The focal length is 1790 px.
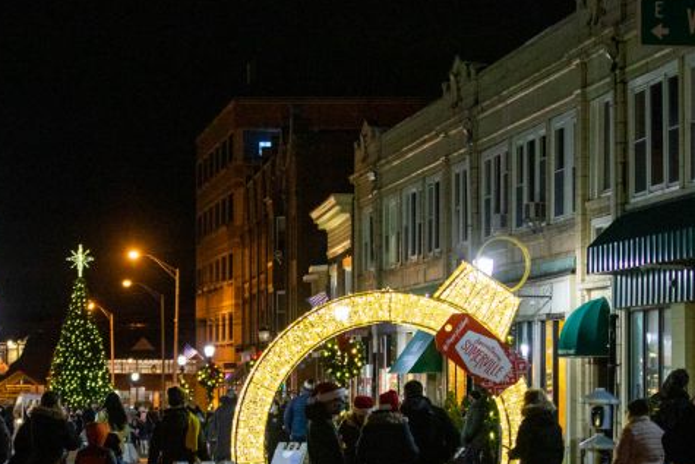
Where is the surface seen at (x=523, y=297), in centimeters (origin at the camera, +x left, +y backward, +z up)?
(-363, -3700, -136)

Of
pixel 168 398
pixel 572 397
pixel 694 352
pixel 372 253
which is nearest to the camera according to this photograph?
pixel 168 398

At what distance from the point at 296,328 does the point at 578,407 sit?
1531cm

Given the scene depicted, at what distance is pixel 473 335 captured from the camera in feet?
64.5

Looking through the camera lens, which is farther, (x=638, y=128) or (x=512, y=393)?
(x=638, y=128)

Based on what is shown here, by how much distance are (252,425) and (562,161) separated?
1726 centimetres

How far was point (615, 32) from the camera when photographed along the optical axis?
3222 centimetres

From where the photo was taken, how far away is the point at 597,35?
108ft

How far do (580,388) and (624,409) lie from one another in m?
2.40

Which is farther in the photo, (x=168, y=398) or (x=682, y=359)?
(x=682, y=359)

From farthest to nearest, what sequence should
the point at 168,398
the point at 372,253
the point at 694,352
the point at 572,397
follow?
the point at 372,253 → the point at 572,397 → the point at 694,352 → the point at 168,398

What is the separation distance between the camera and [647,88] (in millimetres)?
31382

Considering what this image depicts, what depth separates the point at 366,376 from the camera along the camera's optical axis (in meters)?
54.5

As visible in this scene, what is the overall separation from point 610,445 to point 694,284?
4456mm

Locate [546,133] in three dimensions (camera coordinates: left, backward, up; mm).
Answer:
(-4057, -36579, 1997)

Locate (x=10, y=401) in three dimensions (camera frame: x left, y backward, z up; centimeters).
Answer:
(1207, -6388, -608)

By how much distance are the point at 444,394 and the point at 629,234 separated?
47.1 ft

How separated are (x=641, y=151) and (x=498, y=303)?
10655 millimetres

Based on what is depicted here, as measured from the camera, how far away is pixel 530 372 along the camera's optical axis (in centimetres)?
3767

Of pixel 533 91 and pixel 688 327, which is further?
pixel 533 91

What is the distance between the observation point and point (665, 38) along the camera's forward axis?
16.2m

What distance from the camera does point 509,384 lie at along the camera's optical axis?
19735mm

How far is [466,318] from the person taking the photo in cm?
1977
